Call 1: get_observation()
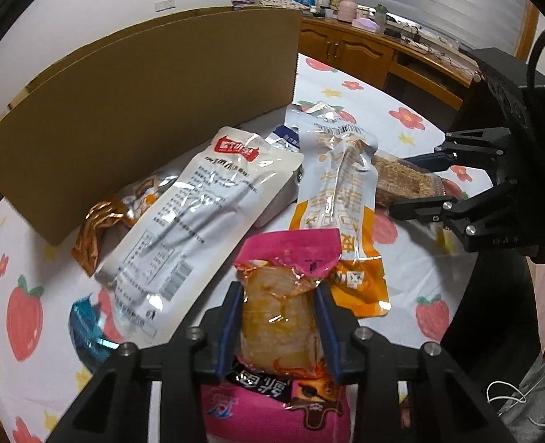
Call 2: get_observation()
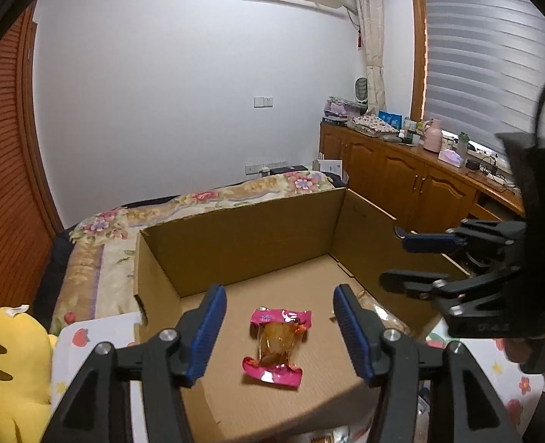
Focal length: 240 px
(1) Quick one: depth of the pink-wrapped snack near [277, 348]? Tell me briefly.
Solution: Its depth is about 22.2 centimeters.
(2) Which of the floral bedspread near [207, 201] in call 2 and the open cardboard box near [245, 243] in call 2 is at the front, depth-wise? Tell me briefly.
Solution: It's the open cardboard box.
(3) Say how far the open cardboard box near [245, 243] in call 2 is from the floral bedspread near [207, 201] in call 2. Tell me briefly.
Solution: Somewhere around 88.1 centimeters.
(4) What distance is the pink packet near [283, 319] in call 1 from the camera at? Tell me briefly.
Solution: About 9.8 centimeters from the camera.
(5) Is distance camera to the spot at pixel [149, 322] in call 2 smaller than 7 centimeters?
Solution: No
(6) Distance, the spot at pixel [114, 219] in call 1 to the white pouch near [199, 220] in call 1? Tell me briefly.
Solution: Looks like 7.6 centimeters.
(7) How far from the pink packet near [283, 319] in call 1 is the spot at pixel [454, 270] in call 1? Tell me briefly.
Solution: Just about 16.1 centimeters.
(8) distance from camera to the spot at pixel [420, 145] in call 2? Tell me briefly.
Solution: The spot at pixel [420, 145] in call 2 sits about 145.6 centimeters away.
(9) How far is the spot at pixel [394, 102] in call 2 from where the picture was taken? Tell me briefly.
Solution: Somewhere near 165.7 centimeters.
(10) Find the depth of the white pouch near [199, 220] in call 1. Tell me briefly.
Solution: Depth: 15.0 centimeters.
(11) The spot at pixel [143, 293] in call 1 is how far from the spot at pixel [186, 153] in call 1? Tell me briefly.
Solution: That's roughly 15.0 centimeters.
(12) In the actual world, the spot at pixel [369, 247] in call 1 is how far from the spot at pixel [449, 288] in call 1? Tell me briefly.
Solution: The distance is about 9.6 centimeters.
